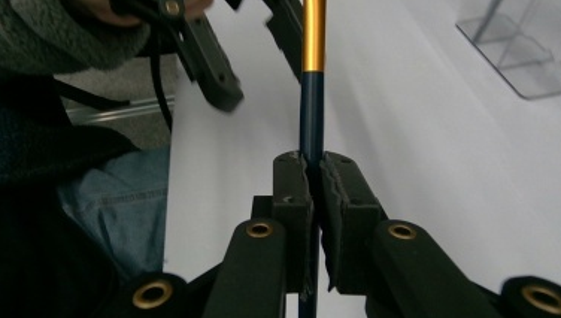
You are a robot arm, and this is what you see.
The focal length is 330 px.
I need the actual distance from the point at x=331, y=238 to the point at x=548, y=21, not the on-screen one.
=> about 0.268 m
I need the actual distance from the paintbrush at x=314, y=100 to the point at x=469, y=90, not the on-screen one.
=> about 0.261 m
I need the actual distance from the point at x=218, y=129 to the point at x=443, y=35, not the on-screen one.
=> about 0.256 m
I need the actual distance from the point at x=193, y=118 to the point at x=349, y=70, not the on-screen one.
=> about 0.162 m
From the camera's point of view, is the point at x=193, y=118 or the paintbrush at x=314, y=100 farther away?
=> the point at x=193, y=118
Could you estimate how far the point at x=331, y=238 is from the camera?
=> about 0.081 m
